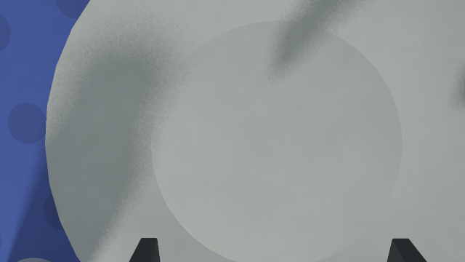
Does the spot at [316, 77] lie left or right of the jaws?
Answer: right
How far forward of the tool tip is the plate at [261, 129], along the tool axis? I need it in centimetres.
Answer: 7.2
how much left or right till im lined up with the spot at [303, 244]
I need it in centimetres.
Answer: right 2.2
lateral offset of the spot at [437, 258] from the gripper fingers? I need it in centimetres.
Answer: right 8.3
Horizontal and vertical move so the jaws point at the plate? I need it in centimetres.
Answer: left 0.0; up 1.1
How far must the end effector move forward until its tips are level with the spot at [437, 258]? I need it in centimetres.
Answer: 3.8
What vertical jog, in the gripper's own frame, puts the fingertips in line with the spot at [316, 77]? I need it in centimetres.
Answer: up 3.7
